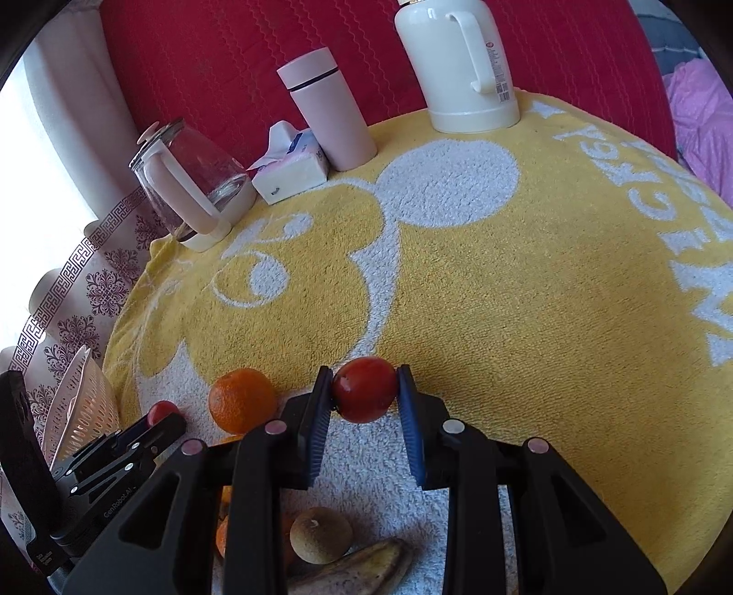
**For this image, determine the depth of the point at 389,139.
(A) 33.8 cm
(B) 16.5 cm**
(A)

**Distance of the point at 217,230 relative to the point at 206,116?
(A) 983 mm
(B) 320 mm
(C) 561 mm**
(C)

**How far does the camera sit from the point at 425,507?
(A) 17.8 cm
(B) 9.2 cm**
(B)

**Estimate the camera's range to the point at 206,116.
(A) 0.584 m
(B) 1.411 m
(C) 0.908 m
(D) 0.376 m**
(A)

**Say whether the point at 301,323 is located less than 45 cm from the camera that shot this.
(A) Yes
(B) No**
(A)

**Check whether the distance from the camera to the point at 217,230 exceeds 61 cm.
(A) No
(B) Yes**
(A)

